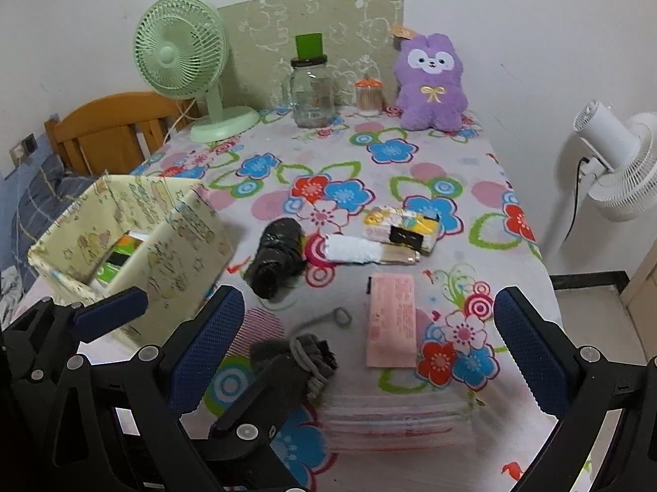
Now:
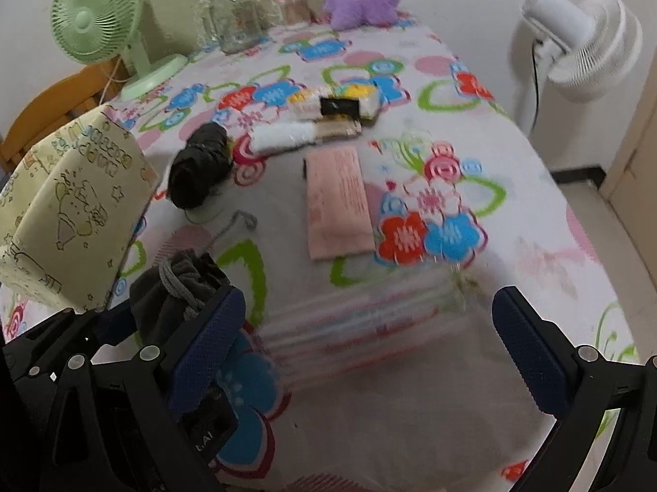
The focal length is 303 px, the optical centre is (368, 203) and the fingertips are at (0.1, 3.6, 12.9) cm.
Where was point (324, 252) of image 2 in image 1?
[378, 363]
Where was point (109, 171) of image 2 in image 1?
[194, 245]
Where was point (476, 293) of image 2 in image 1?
[482, 410]
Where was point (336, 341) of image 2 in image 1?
[377, 431]
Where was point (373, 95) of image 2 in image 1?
[435, 230]
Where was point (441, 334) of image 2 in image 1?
[450, 443]
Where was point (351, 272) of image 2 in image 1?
[395, 381]
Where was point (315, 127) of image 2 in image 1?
[382, 248]
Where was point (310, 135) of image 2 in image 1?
[377, 256]
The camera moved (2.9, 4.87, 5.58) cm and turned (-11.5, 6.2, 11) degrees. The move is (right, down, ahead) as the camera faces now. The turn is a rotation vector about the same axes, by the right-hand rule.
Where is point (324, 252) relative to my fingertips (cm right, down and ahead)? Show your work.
Match in image 1: (378, 363)
Lens distortion: too large to triangulate
Depth by eye ≈ 17.7 cm
Right of the camera = (x − centre x) × depth ÷ focal length = (324 − 368) × 17.7 ÷ 303 = -2.6 cm
Down from the camera = (y − centre y) × depth ÷ focal length = (252 − 203) × 17.7 ÷ 303 = 2.9 cm
Offset = (right, down, depth) − fingertips = (-2.6, 2.9, 17.7) − (0.1, 3.6, 12.9) = (-2.7, -0.7, 4.8) cm
Would closing now pinch that exact spot? no
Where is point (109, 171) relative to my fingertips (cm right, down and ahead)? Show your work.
Match in image 1: (194, 245)
Lens distortion: too large to triangulate
Depth by eye ≈ 17.6 cm
Right of the camera ≈ -20.9 cm
Down from the camera ≈ -2.5 cm
Offset = (right, down, depth) − fingertips = (-20.9, -2.5, 17.6) − (0.1, 3.6, 12.9) = (-21.0, -6.1, 4.7) cm
Would closing now pinch that exact spot? no
